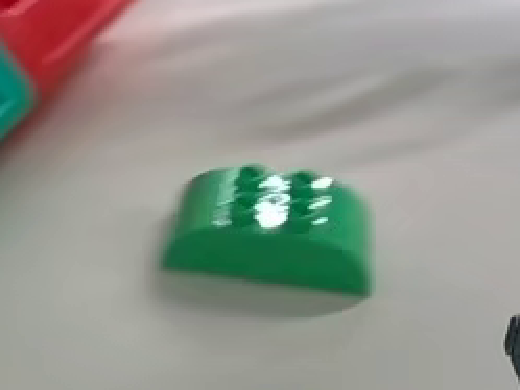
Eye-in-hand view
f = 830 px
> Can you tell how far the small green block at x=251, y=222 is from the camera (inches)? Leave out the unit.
9.6
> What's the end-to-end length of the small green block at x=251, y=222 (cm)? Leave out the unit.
5.8
